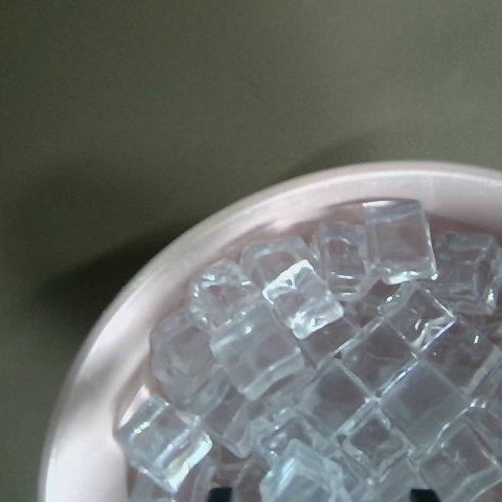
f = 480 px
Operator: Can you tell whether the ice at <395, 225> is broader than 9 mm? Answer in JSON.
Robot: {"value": true}
